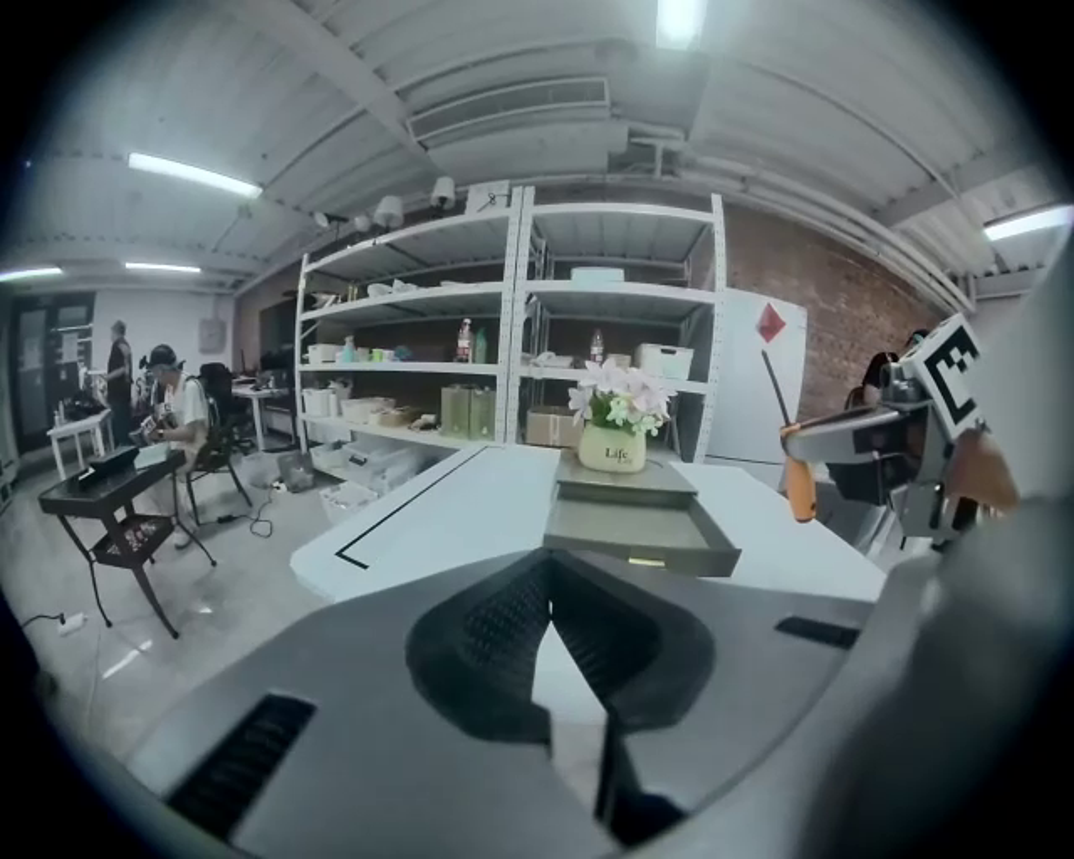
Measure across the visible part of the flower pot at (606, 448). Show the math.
Physical size ≈ 12.2 cm
Edge pixels: (579, 443), (644, 457)
Size in pixels = sqrt((644 - 579)^2 + (457 - 443)^2) = 66 px
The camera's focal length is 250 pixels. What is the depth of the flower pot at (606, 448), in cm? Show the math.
Depth = focal length * physical size / size in pixels = 250 * 12.2 / 66 = 46.2 cm
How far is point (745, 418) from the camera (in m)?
1.078
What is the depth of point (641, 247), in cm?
132.9
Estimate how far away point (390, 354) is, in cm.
150.7
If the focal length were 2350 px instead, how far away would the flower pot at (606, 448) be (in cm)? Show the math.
Depth = focal length * physical size / size in pixels = 2350 * 12.2 / 66 = 434.4 cm
